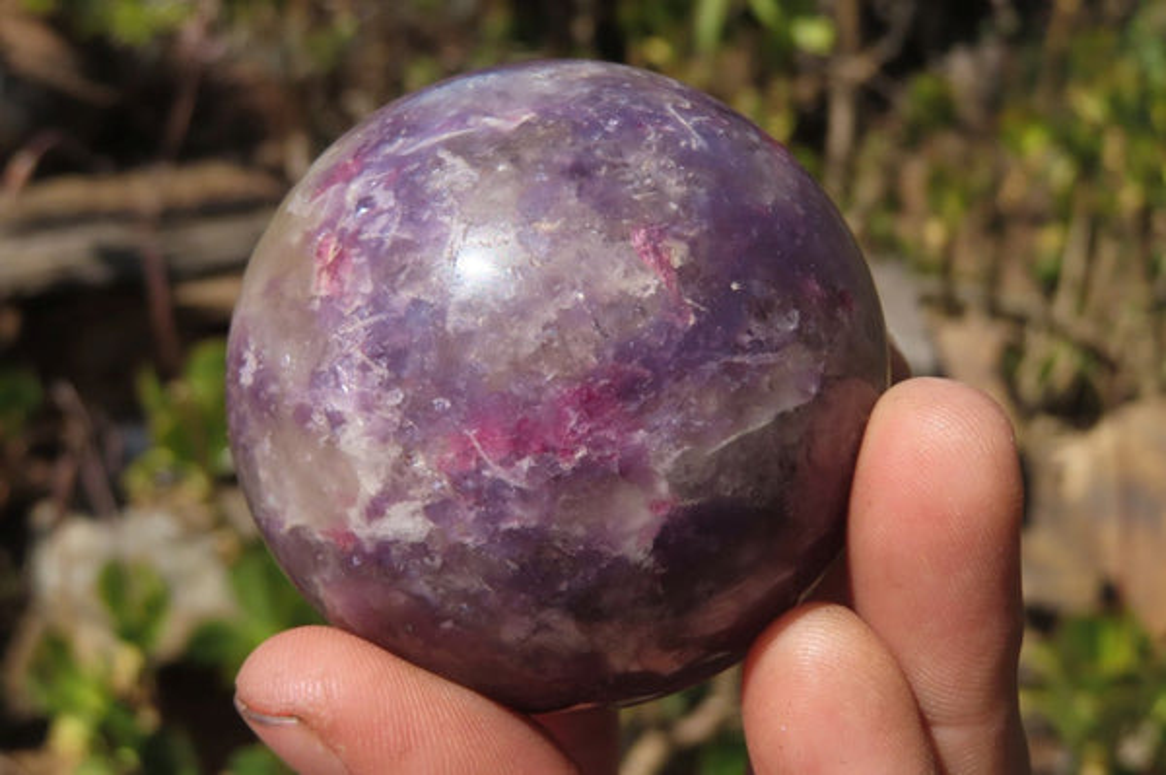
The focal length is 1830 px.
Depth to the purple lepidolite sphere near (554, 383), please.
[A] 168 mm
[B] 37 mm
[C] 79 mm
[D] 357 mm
A
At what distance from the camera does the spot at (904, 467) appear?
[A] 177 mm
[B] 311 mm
A
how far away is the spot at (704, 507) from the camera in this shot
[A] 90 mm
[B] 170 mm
B
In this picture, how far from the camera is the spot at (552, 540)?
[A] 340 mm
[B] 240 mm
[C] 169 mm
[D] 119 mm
C
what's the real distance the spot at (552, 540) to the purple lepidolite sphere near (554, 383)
15 mm.
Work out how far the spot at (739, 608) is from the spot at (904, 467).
21 mm.
